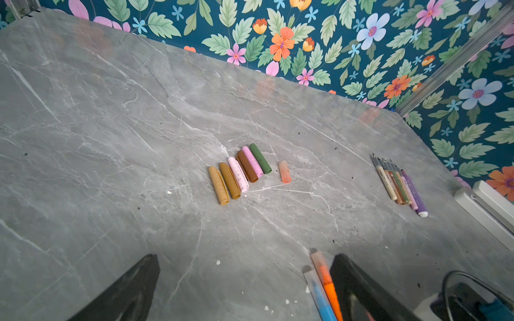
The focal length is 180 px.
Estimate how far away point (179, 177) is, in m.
0.258
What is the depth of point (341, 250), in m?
0.274
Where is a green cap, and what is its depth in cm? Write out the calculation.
Location: (254, 149)
Edge pixels: (251, 143), (269, 173)
Size in pixels = √((269 − 251)² + (173 − 143)²) = 35 px
Real size ≈ 6.0 cm
Depth = focal length × real size ÷ size in pixels = 180 × 6.0 ÷ 35 = 30.9 cm
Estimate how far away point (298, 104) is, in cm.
49.9
